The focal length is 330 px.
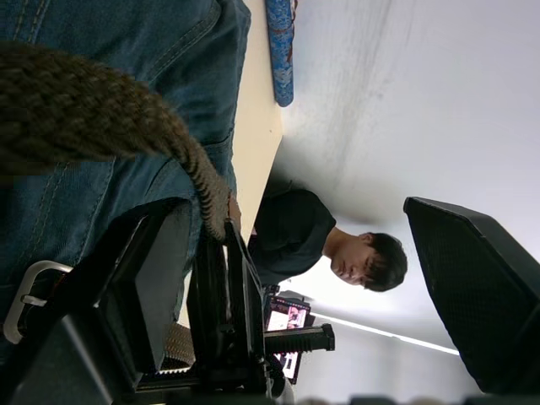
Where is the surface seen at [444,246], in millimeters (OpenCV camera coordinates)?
(43, 11, 81)

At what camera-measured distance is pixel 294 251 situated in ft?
3.27

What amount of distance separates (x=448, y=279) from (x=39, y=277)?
0.20 metres

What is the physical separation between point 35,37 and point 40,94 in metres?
0.10

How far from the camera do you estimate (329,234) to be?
39.71 inches

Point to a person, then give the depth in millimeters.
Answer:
(337, 245), 986 millimeters

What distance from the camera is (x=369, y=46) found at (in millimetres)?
630

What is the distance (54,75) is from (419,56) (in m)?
0.68

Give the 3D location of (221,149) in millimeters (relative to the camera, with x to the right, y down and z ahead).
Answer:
(-47, -51, 336)

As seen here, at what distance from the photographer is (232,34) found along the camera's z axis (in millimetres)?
275

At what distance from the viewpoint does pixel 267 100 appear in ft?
2.15

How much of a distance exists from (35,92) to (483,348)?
0.337 ft

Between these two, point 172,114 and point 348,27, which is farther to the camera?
point 348,27

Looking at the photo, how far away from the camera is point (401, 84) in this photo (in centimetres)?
68.1

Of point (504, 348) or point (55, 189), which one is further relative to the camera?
point (55, 189)

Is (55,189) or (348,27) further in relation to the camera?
(348,27)

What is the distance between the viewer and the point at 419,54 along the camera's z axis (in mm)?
611

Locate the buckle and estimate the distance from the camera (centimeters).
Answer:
(25,295), 17.4 centimeters

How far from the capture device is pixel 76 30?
0.15 meters
